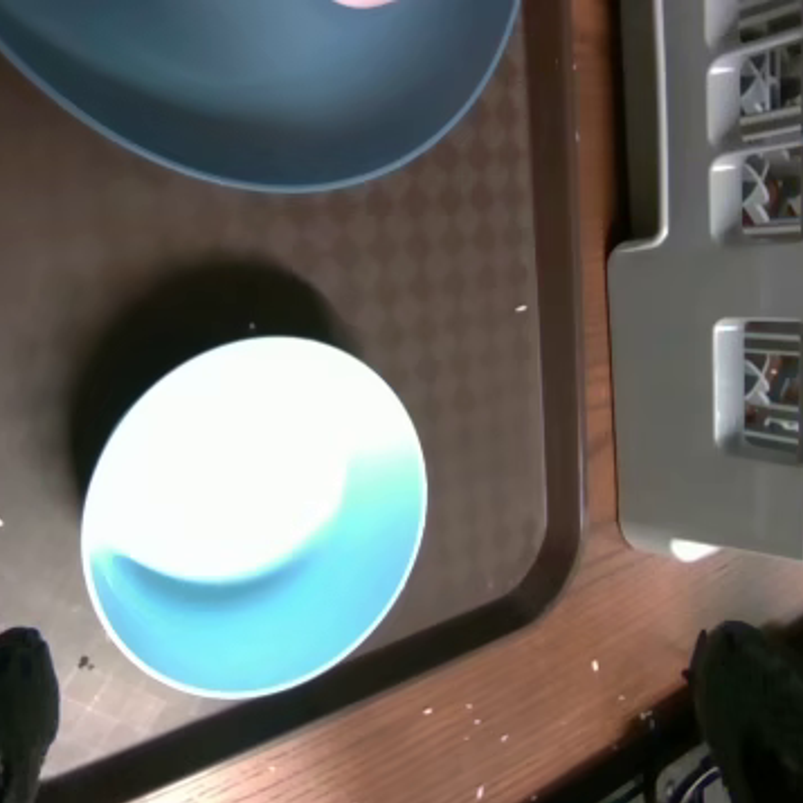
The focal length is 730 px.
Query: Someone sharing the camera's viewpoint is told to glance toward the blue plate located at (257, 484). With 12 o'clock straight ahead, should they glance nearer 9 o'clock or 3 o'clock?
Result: 9 o'clock
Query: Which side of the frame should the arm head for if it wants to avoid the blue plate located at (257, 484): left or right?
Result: right
